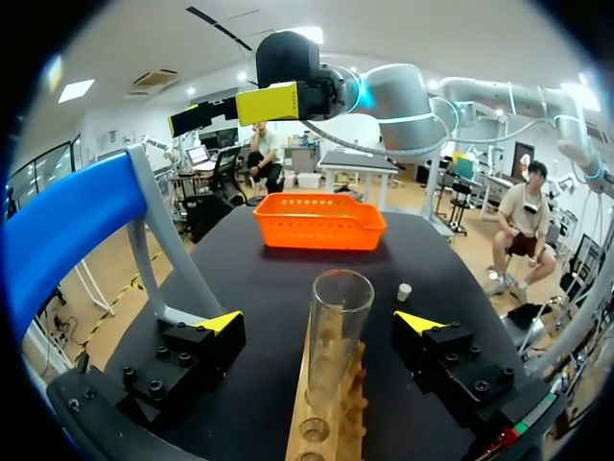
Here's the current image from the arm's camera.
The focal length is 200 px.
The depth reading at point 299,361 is 0.233 meters.
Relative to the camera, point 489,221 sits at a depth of 2.741 meters.
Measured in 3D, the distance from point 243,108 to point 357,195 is 2.283 meters.
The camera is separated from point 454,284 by 0.355 meters.
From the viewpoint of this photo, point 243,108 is 0.091 meters away.
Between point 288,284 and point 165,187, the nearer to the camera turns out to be point 288,284.
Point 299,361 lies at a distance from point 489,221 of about 4.110 meters.
